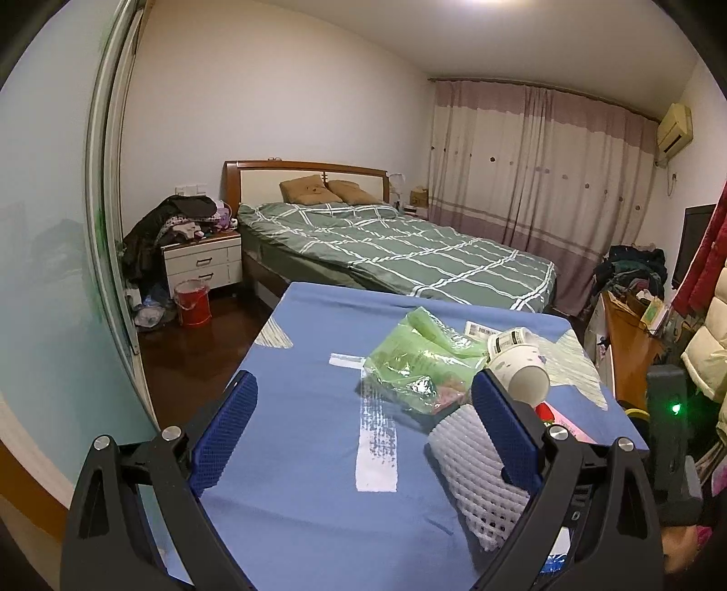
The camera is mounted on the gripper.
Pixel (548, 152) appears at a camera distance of 2.3 m.
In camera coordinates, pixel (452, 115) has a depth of 2.9 m.
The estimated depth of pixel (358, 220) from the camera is 2.2 m.
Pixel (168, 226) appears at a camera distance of 1.5 m.
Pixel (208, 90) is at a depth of 1.5 m.
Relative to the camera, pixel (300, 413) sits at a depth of 0.3 m.
